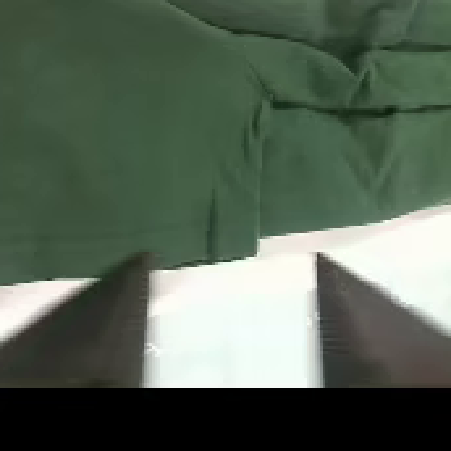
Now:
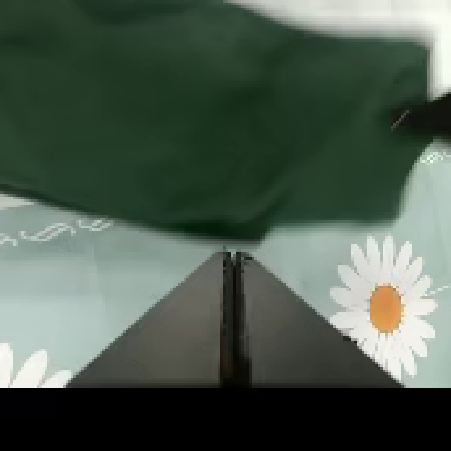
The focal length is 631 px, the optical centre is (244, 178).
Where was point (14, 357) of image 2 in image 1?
out of view
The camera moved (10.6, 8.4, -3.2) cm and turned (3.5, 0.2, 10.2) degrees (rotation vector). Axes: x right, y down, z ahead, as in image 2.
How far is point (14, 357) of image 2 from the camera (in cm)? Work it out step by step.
In image 1: out of view, so can't triangulate
Depth ≈ 35.4 cm
